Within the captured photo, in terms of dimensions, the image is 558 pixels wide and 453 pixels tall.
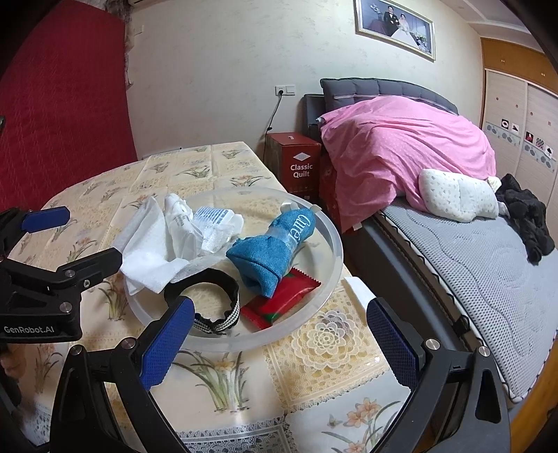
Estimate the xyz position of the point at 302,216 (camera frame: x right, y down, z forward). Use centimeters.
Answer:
(2.2, -2.0, 21.0)

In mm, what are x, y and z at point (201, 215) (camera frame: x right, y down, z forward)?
(-97, -26, 254)

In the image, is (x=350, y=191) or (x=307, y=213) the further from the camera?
(x=350, y=191)

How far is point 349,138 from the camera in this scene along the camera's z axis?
3.497 feet

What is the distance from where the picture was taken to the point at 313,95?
148.5 cm

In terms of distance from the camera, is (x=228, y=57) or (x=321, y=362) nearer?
(x=321, y=362)

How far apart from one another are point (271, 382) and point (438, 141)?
134.8 centimetres

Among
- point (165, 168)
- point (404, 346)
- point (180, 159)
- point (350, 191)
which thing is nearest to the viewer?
point (404, 346)

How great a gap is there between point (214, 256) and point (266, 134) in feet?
5.526

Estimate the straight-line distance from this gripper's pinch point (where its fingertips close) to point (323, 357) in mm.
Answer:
67

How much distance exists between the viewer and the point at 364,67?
1.400 metres

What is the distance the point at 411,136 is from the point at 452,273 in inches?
27.46

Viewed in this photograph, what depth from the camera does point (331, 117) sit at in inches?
54.23

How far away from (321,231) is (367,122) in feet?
3.171

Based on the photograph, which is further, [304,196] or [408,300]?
[304,196]

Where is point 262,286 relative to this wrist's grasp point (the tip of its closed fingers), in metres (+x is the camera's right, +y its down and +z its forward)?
(-0.015, 0.004, 0.041)

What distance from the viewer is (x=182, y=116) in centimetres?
147.3

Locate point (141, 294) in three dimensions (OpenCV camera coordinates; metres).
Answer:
(-0.146, 0.061, 0.187)

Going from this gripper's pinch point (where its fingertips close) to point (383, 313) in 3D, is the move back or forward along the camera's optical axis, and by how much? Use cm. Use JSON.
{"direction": "back", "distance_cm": 4.3}

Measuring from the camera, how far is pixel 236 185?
37.1cm

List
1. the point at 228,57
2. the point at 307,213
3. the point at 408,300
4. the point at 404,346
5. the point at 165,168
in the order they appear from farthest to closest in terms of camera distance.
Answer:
1. the point at 228,57
2. the point at 408,300
3. the point at 165,168
4. the point at 307,213
5. the point at 404,346

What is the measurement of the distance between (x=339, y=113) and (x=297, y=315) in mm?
1625

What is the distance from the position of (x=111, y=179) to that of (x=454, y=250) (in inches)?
47.46

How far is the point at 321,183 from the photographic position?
1460mm

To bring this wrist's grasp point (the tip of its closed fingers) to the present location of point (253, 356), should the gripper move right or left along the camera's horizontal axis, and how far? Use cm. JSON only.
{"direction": "left", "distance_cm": 2.1}

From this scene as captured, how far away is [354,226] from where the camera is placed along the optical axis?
1038mm

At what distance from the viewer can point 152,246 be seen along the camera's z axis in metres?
0.191
